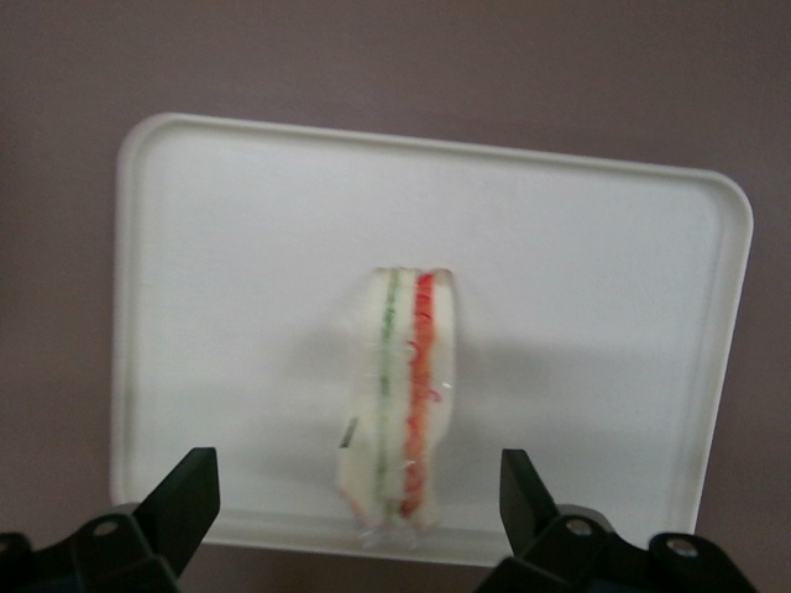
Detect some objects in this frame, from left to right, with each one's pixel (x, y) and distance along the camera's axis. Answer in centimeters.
wrapped sandwich: [401, 408]; 27.5 cm
white plastic tray: [598, 299]; 30.2 cm

